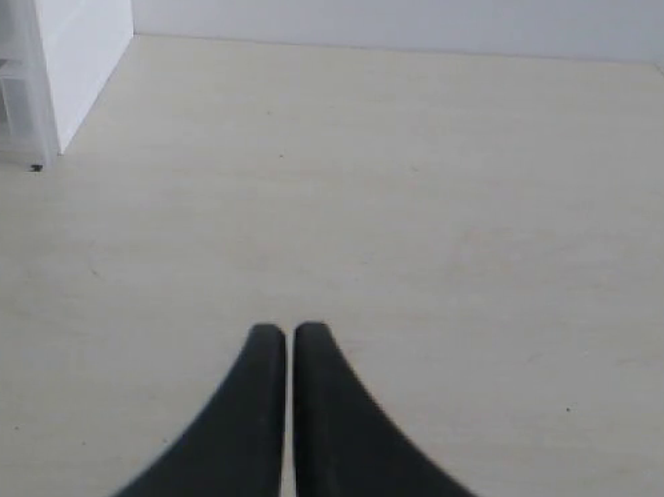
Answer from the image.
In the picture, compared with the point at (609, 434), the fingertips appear higher.
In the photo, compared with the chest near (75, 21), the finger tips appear lower.
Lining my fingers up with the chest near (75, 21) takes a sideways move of 162 mm to the left.
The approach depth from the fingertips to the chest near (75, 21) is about 411 mm.
